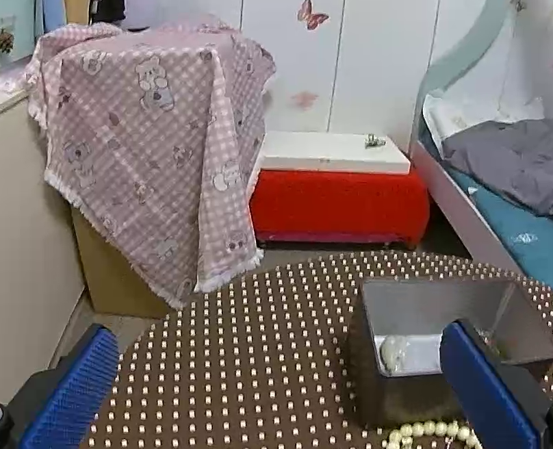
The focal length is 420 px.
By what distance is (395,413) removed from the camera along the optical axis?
258mm

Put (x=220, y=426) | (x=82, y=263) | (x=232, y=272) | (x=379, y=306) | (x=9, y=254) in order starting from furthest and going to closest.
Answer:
(x=82, y=263)
(x=232, y=272)
(x=9, y=254)
(x=379, y=306)
(x=220, y=426)

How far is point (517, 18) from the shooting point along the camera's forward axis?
1.465 metres

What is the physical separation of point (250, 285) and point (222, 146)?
1.965 feet

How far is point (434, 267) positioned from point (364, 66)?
1.370 m

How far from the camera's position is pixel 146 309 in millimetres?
1248

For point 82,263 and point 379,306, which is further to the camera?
point 82,263

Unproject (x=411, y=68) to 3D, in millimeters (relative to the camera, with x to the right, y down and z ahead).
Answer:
(561, -643, 1608)

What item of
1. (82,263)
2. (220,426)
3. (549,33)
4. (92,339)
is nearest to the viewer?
(92,339)

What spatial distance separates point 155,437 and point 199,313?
5.08 inches

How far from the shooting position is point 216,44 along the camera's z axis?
0.944 metres

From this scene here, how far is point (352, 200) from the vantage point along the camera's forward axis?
151.7 centimetres

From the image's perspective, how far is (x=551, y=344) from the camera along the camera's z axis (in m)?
0.250

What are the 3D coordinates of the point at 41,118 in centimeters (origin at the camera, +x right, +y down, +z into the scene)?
(-56.2, -24.8, 87.4)

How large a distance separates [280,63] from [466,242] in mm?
975

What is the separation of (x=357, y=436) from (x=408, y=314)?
0.112m

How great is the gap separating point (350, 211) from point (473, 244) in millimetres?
482

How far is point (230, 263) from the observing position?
102.8cm

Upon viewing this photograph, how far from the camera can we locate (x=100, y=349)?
0.332 ft

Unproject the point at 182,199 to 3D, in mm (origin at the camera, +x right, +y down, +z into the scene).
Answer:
(-233, -62, 1030)

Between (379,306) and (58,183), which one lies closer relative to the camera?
(379,306)

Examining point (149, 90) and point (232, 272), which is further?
point (232, 272)

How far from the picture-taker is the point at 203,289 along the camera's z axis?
103.2 cm
